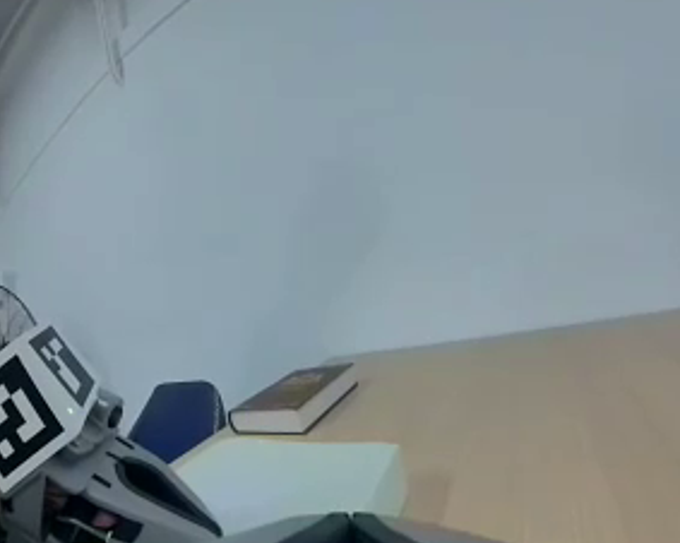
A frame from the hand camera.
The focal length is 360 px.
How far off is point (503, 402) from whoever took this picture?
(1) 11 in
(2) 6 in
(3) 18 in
(3) 18 in
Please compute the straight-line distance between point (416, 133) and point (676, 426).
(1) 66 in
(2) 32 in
(2) 32 in
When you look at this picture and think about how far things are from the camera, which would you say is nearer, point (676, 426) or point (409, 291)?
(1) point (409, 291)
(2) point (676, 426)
(2) point (676, 426)
